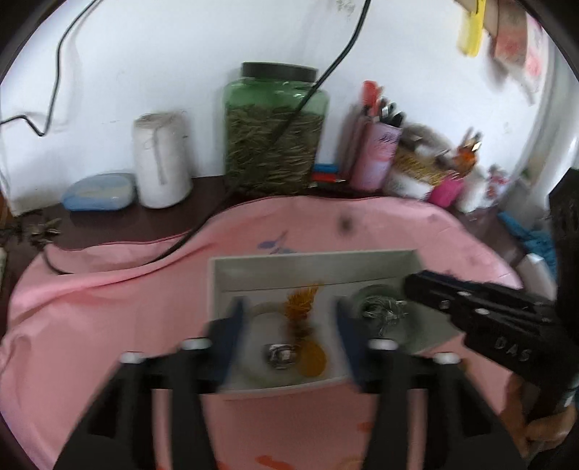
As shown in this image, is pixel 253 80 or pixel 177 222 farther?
pixel 177 222

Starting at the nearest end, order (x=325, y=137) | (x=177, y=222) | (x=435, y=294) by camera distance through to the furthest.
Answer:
(x=435, y=294), (x=177, y=222), (x=325, y=137)

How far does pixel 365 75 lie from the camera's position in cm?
24.1

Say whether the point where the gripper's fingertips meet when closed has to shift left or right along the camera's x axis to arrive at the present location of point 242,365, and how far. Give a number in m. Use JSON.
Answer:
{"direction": "left", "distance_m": 0.035}

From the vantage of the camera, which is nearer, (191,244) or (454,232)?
(191,244)

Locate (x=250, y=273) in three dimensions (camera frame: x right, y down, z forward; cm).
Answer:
(-3.0, 2.1, 16.9)

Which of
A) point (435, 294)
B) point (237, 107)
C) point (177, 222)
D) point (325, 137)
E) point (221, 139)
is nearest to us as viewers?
point (435, 294)

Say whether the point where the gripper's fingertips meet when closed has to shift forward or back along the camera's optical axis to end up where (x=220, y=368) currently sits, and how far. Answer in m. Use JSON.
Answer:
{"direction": "back", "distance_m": 0.063}

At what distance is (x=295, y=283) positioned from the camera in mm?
188

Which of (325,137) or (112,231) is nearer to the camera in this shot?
(112,231)

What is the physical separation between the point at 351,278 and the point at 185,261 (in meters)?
0.155

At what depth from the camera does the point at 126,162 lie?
249 mm

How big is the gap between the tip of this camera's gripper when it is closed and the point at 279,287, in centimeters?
5.8

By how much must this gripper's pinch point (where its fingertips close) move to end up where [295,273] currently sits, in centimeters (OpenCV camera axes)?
(0.4, -1.3, 4.8)

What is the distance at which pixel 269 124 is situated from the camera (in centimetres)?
20.5

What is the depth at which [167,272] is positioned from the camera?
182 millimetres

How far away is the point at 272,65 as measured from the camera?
16.0 centimetres

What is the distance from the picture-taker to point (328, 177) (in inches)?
13.50

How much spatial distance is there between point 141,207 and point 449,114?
0.566m

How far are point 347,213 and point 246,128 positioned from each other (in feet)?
0.514

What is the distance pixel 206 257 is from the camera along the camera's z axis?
200 millimetres

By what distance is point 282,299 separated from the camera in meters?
0.184

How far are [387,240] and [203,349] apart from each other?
0.247 meters

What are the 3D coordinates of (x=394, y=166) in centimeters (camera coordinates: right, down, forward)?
(16.6, -12.6, 30.9)

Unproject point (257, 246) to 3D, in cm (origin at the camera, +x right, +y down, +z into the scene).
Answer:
(-3.4, 0.0, 22.7)

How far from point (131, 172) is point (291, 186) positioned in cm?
24.7

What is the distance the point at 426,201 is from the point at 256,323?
1.248 feet
